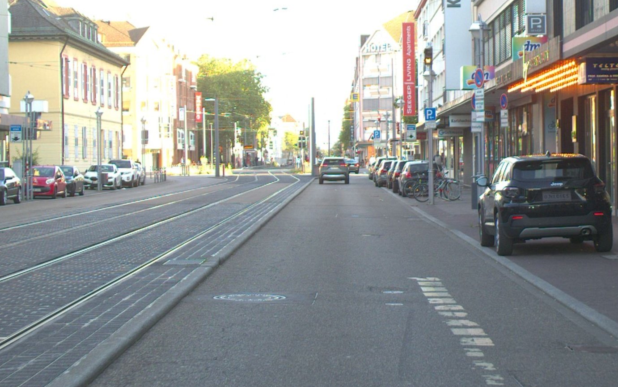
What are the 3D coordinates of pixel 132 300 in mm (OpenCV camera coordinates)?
(-1768, 1066, 15426)

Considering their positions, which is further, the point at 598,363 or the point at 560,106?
the point at 560,106

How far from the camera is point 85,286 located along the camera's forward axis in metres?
17.3

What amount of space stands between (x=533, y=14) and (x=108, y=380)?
4455cm

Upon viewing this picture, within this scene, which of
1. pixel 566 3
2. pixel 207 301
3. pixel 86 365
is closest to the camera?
pixel 86 365

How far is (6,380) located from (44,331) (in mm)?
3158

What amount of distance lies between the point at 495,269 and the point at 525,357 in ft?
30.6

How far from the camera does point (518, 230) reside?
23272mm

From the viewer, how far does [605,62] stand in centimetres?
3083

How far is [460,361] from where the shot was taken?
1159 centimetres

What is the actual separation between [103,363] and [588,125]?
3183 cm

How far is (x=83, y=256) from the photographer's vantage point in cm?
2296

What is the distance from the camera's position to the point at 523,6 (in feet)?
186

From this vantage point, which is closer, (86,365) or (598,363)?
(86,365)

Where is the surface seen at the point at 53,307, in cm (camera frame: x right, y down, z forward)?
(-249, 110, 1501)

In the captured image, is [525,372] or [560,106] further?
[560,106]

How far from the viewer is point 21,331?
509 inches

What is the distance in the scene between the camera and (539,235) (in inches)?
911

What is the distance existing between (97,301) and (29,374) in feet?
16.9

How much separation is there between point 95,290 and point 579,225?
8.92 meters

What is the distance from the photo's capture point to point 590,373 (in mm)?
11036

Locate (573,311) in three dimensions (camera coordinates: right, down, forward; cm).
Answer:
(271, 120, 1570)

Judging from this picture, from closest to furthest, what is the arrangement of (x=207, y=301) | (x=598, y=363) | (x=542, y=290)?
(x=598, y=363) → (x=207, y=301) → (x=542, y=290)
